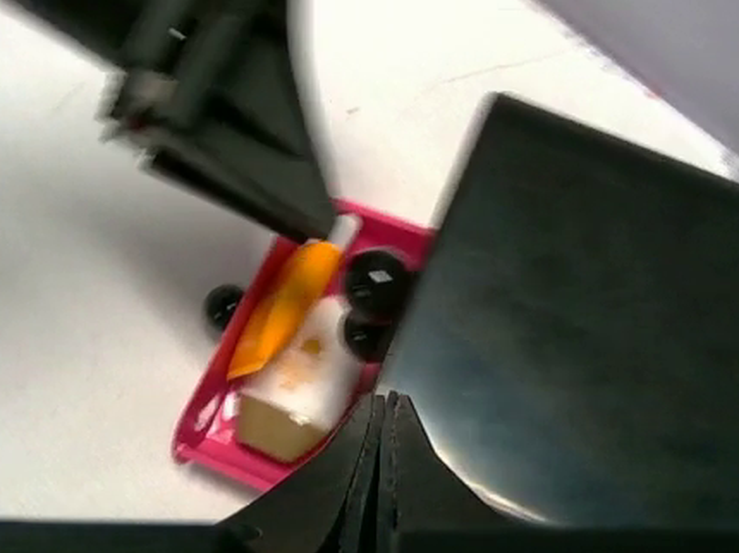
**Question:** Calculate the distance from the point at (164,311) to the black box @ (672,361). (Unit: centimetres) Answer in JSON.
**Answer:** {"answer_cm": 30.4}

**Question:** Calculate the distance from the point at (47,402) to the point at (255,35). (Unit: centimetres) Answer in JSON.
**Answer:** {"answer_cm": 25.6}

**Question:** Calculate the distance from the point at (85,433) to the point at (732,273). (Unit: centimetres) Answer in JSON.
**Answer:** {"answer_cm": 34.7}

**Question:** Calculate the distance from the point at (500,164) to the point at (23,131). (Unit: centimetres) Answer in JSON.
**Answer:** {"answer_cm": 35.6}

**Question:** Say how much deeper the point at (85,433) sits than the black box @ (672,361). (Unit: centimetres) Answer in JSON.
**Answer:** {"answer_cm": 16.7}

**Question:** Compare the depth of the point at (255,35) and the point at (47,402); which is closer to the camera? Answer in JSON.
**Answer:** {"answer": "point at (255,35)"}

